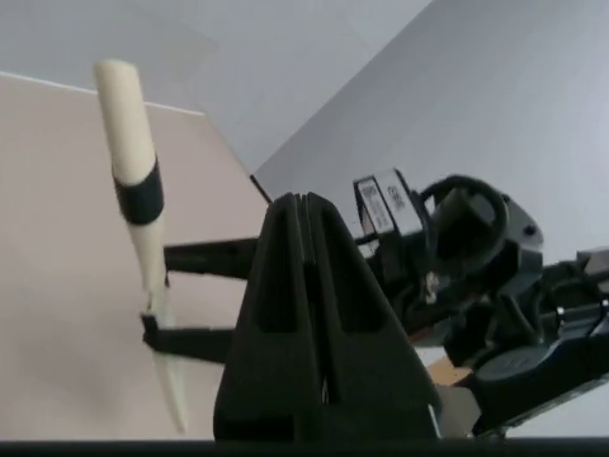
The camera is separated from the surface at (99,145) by 63.9 centimetres.
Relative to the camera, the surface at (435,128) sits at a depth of 129.8 centimetres.
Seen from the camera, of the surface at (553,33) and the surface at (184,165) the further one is the surface at (553,33).
